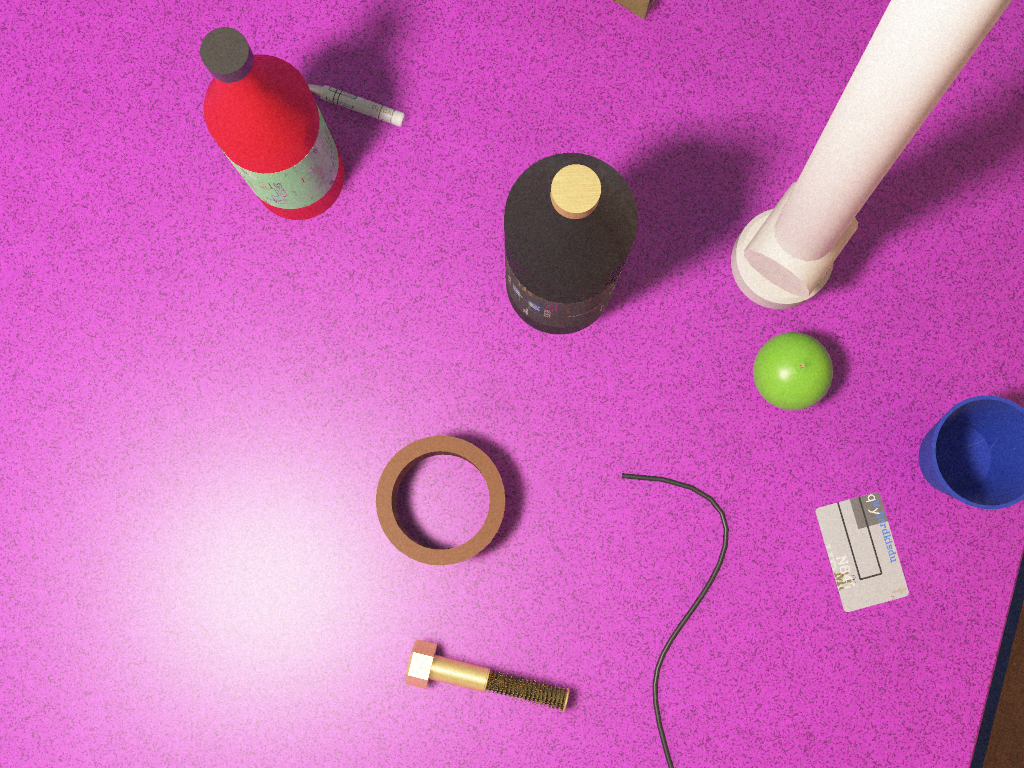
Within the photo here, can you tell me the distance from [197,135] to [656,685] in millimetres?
585

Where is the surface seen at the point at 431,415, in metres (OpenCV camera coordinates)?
(-0.065, 0.026, 1.144)

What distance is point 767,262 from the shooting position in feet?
3.451

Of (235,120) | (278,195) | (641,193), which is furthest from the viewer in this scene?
(641,193)

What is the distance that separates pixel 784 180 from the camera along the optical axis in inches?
45.85

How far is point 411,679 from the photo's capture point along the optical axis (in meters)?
1.096

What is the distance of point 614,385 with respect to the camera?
1.146m

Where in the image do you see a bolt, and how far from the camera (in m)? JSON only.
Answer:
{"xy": [477, 678], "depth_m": 1.096}

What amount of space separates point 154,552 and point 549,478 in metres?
0.323

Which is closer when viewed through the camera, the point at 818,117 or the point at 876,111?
the point at 876,111

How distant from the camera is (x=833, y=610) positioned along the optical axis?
3.697 feet

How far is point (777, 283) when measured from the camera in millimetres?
1084

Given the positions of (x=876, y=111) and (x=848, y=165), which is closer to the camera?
(x=876, y=111)

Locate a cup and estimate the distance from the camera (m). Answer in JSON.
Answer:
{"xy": [977, 453], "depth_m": 1.136}

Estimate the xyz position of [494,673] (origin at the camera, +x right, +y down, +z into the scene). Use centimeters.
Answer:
(-1.4, 22.8, 110.7)

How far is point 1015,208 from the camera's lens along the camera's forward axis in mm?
1162

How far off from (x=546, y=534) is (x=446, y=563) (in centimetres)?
9.4

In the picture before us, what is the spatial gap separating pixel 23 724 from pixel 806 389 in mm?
672

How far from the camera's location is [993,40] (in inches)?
46.34
